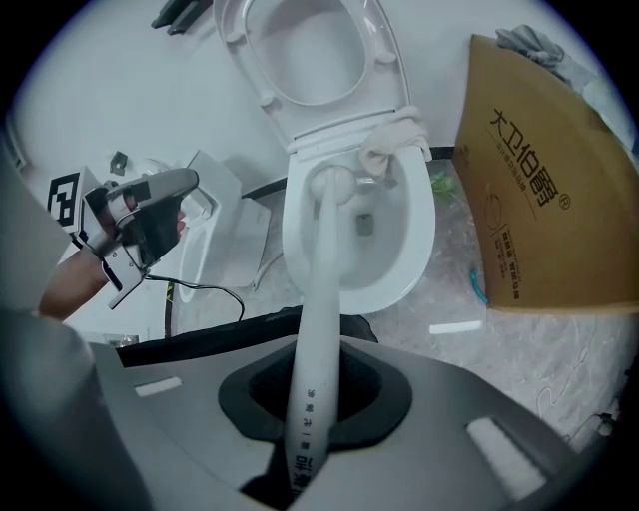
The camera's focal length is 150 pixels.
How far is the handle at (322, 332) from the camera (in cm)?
9.5
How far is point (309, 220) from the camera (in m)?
0.395
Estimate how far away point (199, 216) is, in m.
0.654
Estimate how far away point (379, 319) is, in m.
0.609
